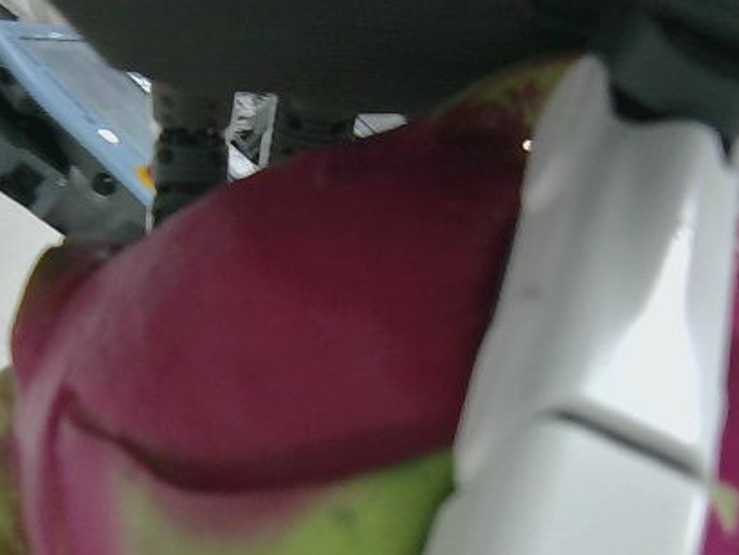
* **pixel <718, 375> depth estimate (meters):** 0.073
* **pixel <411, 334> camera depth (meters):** 0.086
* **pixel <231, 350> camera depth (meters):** 0.091
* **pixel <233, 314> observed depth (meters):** 0.092
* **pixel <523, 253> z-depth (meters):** 0.079
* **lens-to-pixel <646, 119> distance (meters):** 0.078
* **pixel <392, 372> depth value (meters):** 0.085
